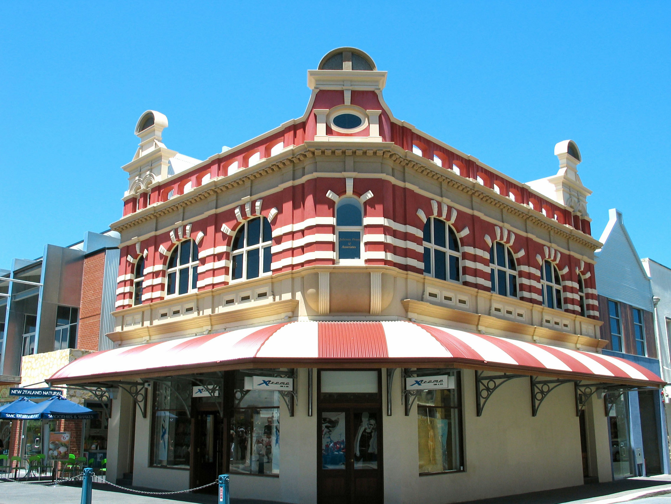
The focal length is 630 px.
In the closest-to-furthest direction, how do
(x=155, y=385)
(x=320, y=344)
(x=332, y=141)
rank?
(x=320, y=344), (x=332, y=141), (x=155, y=385)

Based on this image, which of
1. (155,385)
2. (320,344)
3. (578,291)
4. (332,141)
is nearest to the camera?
(320,344)

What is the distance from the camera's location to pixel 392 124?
1864 centimetres

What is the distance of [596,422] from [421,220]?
39.1 feet

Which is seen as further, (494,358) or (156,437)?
(156,437)

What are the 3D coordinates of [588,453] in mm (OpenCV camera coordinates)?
(9523, 7547, 23703)

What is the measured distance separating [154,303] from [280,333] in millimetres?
7611

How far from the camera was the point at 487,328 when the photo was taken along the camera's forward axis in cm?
1964

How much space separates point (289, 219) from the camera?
1789 cm

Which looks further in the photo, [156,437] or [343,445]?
[156,437]

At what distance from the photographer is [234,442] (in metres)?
17.6

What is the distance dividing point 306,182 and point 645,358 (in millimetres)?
20540

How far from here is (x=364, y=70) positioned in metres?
18.4

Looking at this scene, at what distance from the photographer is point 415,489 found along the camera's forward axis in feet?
51.9

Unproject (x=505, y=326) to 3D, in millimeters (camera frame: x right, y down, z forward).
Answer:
(5462, 2403, 20297)

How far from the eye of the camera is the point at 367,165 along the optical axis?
17672mm

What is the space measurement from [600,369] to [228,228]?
12569 millimetres

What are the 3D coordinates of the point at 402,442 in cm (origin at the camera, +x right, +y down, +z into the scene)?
(168, 476, 1583)

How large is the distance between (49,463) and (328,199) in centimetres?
1599

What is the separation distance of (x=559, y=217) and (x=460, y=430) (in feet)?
37.6

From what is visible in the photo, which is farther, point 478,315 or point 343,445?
point 478,315

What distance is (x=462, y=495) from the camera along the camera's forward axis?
17047mm

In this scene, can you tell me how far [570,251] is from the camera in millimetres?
25297
